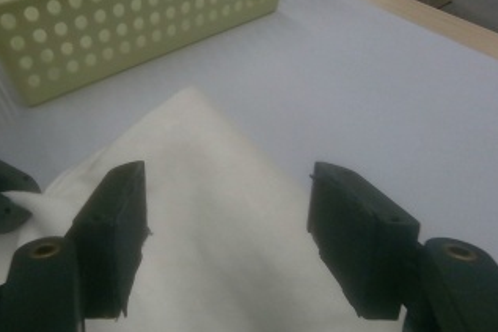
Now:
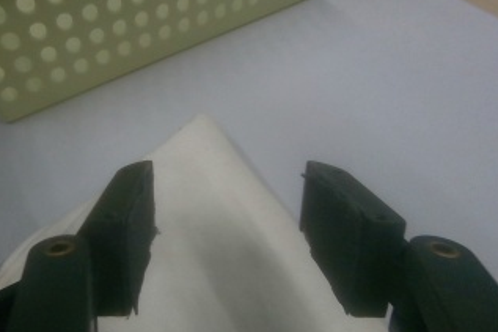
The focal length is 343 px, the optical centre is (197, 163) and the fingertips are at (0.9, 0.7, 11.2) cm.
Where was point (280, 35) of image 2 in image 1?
[249, 40]
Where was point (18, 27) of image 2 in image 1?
[46, 25]
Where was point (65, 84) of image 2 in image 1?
[77, 75]
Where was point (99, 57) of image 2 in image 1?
[105, 53]
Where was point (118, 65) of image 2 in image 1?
[119, 61]
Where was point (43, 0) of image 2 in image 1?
[66, 5]
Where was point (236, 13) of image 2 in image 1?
[212, 22]
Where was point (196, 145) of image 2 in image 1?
[187, 121]
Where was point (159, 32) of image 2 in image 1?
[152, 35]
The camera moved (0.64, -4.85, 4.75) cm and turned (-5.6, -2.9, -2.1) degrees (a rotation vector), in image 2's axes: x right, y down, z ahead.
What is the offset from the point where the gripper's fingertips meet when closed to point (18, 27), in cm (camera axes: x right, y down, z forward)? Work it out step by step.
Same point in image 1: (46, 25)
Lens distortion: small
With the camera's turn undone = (46, 25) rotated by (5.6, 2.9, 2.1) degrees = (66, -18)
Parallax in x = 66 - 18 = 48 px
Pixels from centre = 66 - 197 = -131 px
Depth = (focal length * move right - pixels from centre * move ahead) / parallax = (343 * 0.64 - (-131) * 4.75) / 48 = (219.52 - (-622.25)) / 48 = 841.77 / 48 = 17.5 cm
Right of the camera ≈ -9.3 cm
Down from the camera ≈ -7.0 cm
Offset = (right, down, depth) - fingertips = (-9.3, -7.0, 17.5) - (0.9, 0.7, 11.2) = (-10.2, -7.7, 6.3) cm
If I closed now, would that point be between the fingertips? no
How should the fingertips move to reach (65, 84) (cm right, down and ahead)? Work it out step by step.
Same point in image 1: (77, 75)
Lens distortion: small
With the camera's turn undone = (77, 75) rotated by (5.6, 2.9, 2.1) degrees = (97, 36)
Parallax in y = 36 - 84 = -48 px
Pixels from centre = 36 - 163 = -127 px
Depth = (focal length * move down - pixels from centre * move ahead) / parallax = (343 * (-4.85) - (-127) * 4.75) / (-48) = (-1663.55 - (-603.25)) / (-48) = -1060.3 / (-48) = 22.1 cm
Right of the camera = (x - centre x) * depth / focal length = (65 - 197) * 22.1 / 343 = -8.5 cm
Down from the camera = (y - centre y) * depth / focal length = (84 - 163) * 22.1 / 343 = -5.1 cm
Offset = (right, down, depth) - fingertips = (-8.5, -5.1, 22.1) - (0.9, 0.7, 11.2) = (-9.4, -5.8, 10.9) cm
If I closed now, would that point be between the fingertips? no
